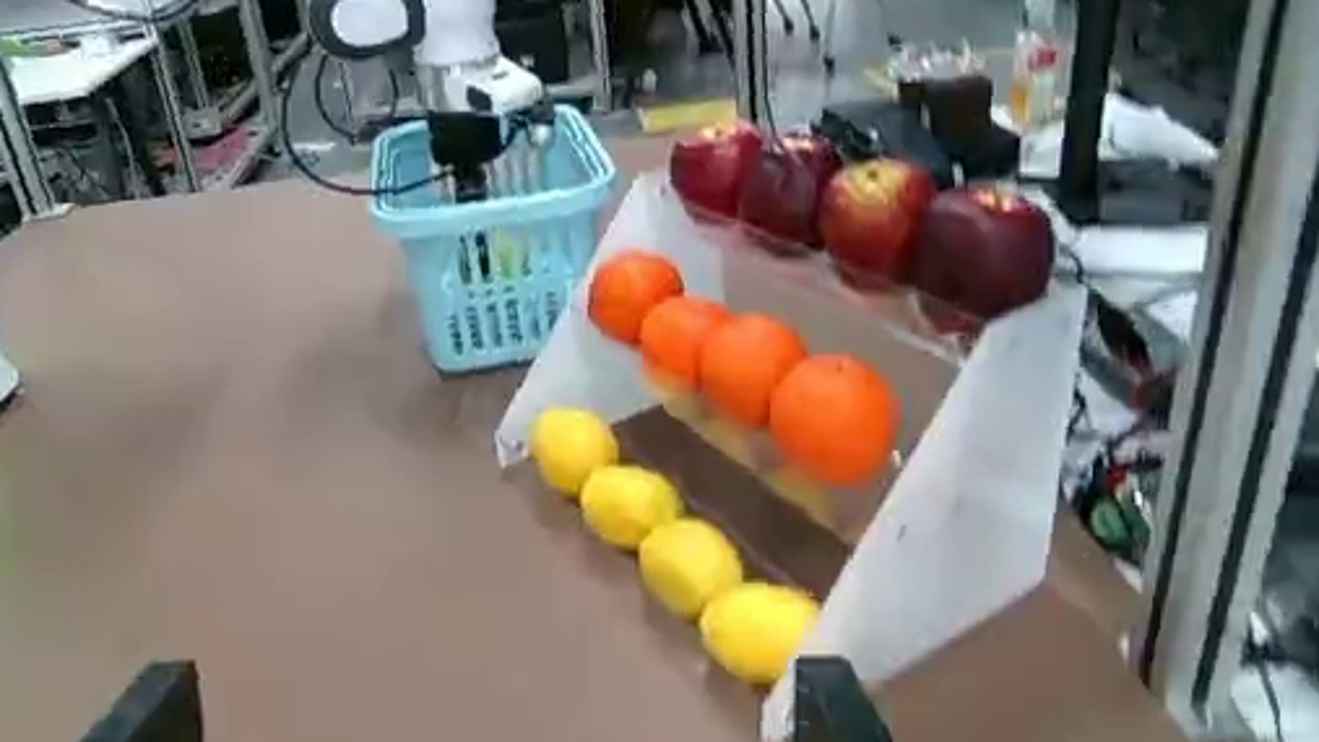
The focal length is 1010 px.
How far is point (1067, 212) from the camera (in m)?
1.198
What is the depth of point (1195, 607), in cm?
52.9
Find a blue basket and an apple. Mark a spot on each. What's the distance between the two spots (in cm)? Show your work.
Blue basket: pixel (498, 264), depth ≈ 93.2 cm
Apple: pixel (875, 201), depth ≈ 61.0 cm
Difference across the image ≈ 25.0 cm
Depth difference = 93.2 - 61.0 = 32.2 cm
Distance = √(difference across the image² + depth difference²) = √(25.0² + 32.2²) = 40.8 cm
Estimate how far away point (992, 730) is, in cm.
55.7
